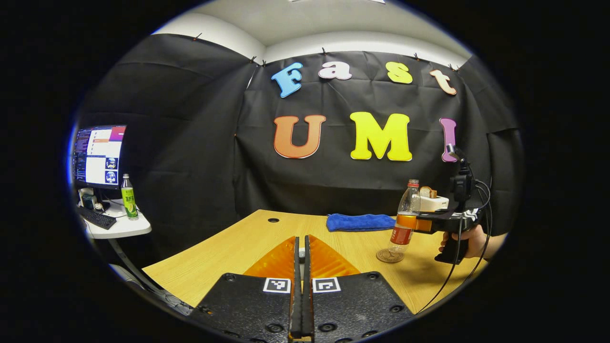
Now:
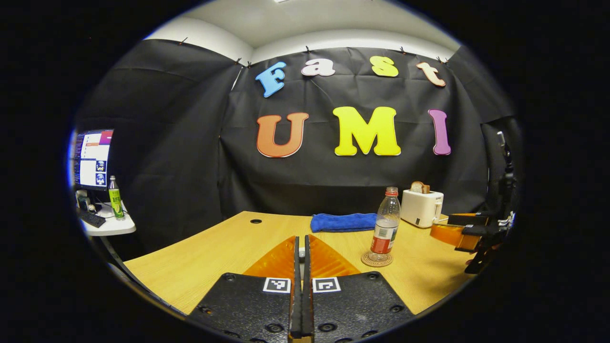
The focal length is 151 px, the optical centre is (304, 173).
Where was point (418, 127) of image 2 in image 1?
[429, 134]
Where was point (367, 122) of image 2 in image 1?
[382, 127]
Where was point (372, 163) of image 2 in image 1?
[385, 167]
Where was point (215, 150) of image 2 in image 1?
[231, 149]
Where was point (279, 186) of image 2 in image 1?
[295, 186]
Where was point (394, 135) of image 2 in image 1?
[406, 141]
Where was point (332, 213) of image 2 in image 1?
[346, 213]
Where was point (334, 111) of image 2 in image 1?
[351, 116]
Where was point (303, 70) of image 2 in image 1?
[320, 73]
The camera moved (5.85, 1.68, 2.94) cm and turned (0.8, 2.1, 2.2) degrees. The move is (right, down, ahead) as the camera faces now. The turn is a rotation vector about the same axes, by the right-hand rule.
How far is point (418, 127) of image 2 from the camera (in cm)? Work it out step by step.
In image 1: (429, 134)
Lens distortion: too large to triangulate
Depth ≈ 61.8 cm
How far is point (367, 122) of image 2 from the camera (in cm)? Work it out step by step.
In image 1: (382, 127)
Lens distortion: too large to triangulate
Depth ≈ 69.3 cm
